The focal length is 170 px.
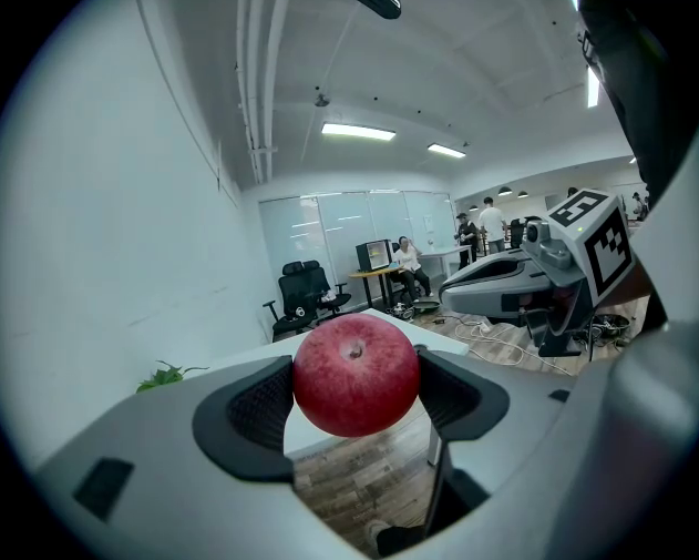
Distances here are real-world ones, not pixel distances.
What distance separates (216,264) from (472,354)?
7.145 ft

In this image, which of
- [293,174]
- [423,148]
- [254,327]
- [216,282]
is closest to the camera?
[216,282]

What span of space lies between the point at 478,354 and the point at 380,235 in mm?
2759

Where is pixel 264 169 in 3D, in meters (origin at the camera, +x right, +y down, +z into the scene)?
(-1.311, -1.692, 2.111)

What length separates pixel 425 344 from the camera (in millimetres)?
494

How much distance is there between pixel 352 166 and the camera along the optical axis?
2996mm

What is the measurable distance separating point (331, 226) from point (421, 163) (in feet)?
10.25

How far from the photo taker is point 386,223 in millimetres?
3415

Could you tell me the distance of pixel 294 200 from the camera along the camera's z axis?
2.65 m

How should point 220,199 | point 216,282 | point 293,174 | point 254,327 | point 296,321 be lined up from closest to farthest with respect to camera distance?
point 216,282, point 220,199, point 254,327, point 296,321, point 293,174

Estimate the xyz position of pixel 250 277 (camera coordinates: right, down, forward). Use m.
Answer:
(-1.310, -0.027, 2.037)

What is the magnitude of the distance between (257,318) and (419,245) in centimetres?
370.0

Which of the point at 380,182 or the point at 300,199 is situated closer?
the point at 300,199

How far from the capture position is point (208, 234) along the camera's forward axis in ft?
3.11

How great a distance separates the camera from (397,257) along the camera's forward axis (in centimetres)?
302.8

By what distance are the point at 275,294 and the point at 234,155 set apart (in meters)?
2.32

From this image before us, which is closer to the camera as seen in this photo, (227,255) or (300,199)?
(227,255)

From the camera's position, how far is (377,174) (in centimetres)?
323.6

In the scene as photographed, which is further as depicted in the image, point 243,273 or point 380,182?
point 380,182

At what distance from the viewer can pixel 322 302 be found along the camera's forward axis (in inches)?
100.43

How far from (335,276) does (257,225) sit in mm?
1593

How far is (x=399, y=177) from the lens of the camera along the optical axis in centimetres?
348.5

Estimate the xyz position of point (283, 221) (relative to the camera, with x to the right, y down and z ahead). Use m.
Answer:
(-1.122, -0.988, 2.616)
